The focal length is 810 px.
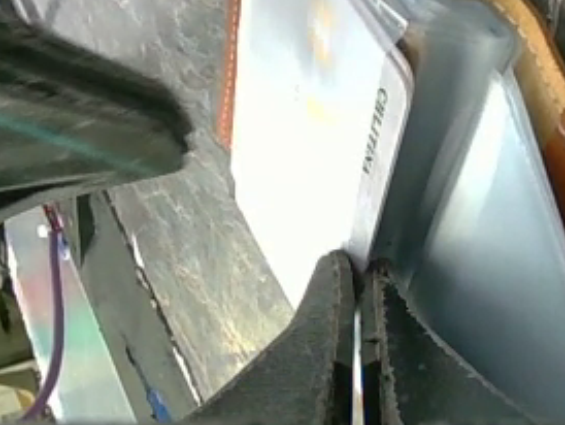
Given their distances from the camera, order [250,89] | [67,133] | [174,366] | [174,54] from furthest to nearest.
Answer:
[174,366] > [174,54] > [250,89] > [67,133]

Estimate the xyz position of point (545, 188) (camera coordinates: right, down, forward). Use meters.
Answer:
(0.033, -0.003, 0.100)

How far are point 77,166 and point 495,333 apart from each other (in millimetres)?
80

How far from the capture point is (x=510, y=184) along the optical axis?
0.10 meters

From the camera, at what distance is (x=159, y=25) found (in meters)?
0.27

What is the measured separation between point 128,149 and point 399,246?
51 mm

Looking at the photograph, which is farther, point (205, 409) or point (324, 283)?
point (324, 283)

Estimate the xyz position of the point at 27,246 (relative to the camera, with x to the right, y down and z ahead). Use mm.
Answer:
(-231, 30, 770)

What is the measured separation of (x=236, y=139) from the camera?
0.636 ft

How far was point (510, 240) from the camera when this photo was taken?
0.11 metres

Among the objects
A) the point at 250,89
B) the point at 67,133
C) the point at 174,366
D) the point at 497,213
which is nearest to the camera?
the point at 497,213

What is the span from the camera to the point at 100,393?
0.54m

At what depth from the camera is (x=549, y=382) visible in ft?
0.34

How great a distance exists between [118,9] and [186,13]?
3.12 inches

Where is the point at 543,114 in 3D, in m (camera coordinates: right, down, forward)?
(0.034, -0.013, 0.101)

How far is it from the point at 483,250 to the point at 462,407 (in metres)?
0.04

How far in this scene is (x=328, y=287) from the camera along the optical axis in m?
0.12

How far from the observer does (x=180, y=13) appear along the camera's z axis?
24.5 cm

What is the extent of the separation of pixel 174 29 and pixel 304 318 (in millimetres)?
162

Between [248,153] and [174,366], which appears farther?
[174,366]

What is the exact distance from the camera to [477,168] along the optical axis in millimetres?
111

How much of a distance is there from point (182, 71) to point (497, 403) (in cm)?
19.3
